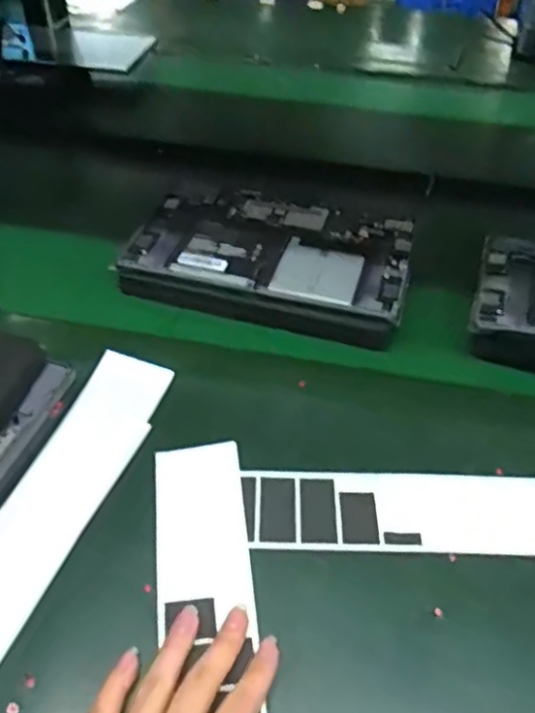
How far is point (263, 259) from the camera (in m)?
0.61
